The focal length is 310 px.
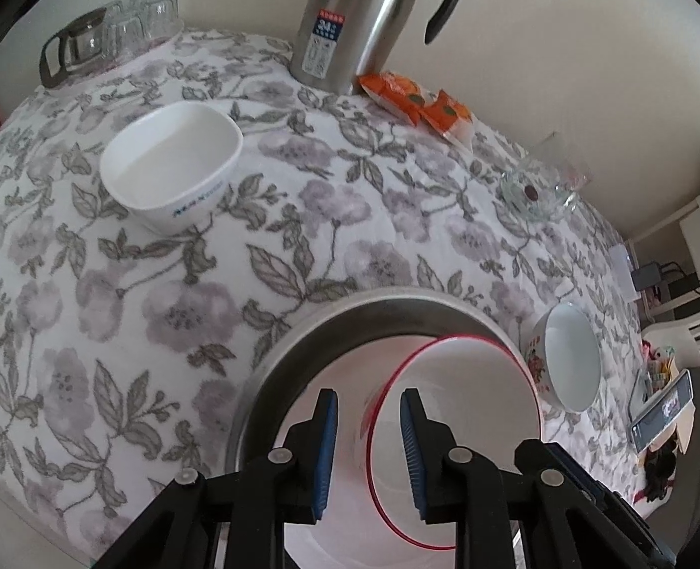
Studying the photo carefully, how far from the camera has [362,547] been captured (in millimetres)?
128

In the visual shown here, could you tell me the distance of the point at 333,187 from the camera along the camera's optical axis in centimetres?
28.5

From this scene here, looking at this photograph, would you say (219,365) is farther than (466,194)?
No

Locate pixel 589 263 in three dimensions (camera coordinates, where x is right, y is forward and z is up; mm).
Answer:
(396, 399, 48)

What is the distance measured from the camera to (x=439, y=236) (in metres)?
0.304

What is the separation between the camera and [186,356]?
7.68 inches

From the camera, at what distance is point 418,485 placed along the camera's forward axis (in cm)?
6.8

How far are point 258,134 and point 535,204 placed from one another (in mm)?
347

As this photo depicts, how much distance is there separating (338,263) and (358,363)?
0.111 metres

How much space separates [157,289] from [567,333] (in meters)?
0.397

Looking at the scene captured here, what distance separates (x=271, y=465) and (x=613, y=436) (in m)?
0.497

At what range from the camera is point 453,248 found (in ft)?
0.996

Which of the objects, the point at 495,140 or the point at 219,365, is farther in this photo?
the point at 495,140

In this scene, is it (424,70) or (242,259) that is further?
(424,70)

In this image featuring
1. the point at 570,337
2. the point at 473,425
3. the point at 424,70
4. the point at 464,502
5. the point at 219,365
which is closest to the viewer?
the point at 464,502

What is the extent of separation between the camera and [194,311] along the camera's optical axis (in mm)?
209

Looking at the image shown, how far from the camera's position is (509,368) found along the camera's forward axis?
0.146 metres

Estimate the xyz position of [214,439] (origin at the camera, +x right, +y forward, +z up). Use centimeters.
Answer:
(-9.6, 17.9, -10.4)

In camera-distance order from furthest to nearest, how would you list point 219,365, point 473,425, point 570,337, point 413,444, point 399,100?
1. point 399,100
2. point 570,337
3. point 219,365
4. point 473,425
5. point 413,444

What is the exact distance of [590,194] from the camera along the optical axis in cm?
49.9

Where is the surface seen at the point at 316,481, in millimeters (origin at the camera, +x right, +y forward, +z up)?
(-9, 66, -49)

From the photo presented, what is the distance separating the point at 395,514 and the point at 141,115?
0.446 meters

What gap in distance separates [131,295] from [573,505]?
0.905 feet
